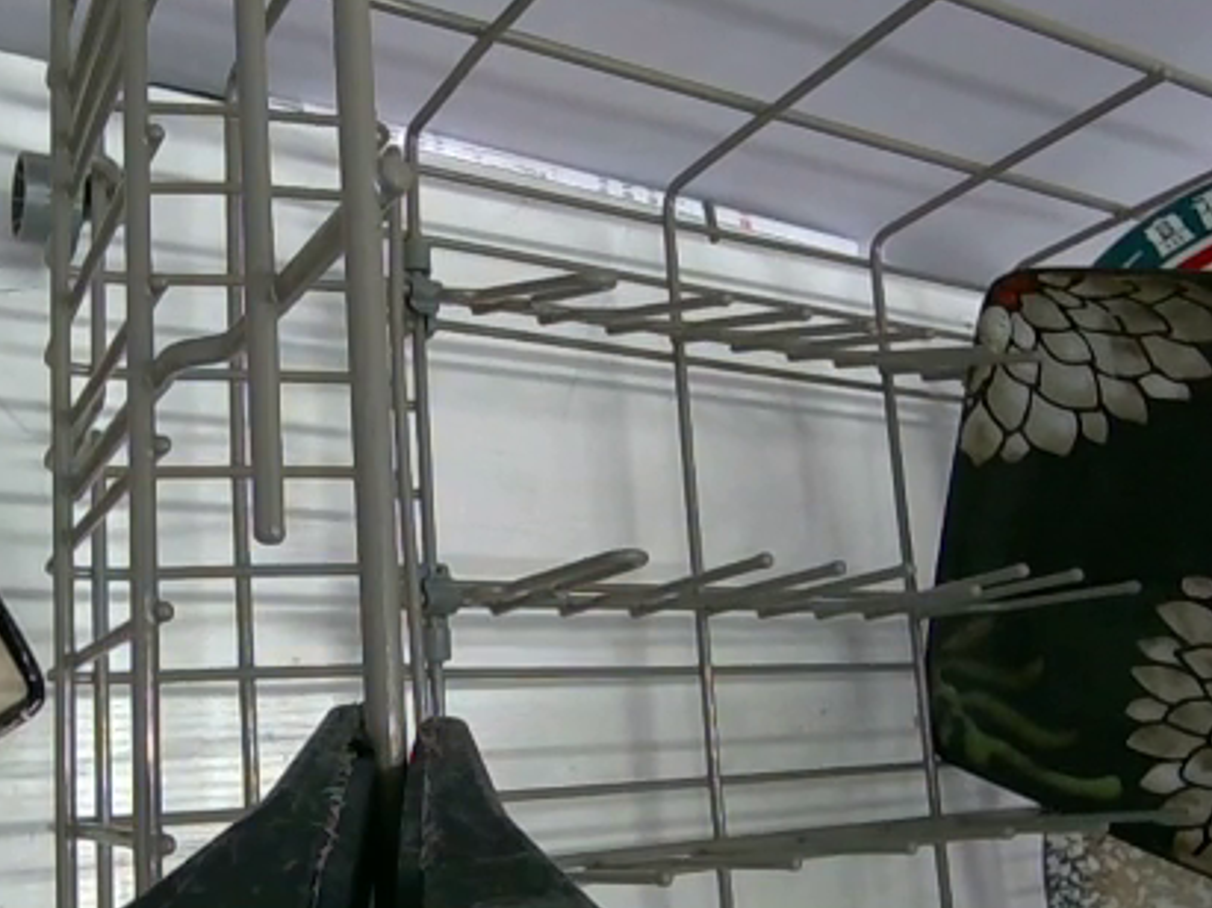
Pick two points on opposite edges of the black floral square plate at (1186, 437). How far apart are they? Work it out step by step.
True size ≈ 20.8 cm
Edge pixels: (1169, 275), (1169, 856)
Size in pixels = 856 − 275 = 581 px
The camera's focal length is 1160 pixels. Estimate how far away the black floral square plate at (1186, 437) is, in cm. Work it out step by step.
Depth = focal length × true size / size in pixels = 1160 × 20.8 / 581 = 41.5 cm
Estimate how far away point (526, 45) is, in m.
0.366
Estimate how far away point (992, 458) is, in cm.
45.2
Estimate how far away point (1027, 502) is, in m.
0.443
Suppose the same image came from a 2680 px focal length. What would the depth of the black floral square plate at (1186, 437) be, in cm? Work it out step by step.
Depth = focal length × true size / size in pixels = 2680 × 20.8 / 581 = 95.9 cm
